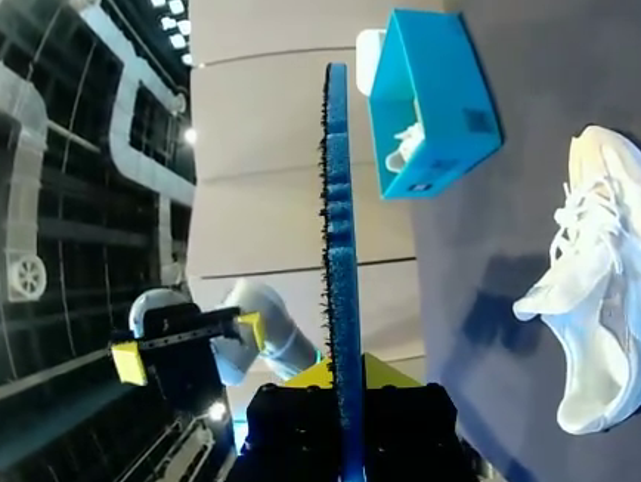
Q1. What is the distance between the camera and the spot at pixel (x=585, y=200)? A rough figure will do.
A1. 0.2 m

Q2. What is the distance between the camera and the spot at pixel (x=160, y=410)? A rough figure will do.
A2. 5.4 m

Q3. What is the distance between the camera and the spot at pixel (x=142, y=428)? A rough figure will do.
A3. 4.8 m

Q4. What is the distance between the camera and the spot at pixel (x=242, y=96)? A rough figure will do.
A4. 1.9 m

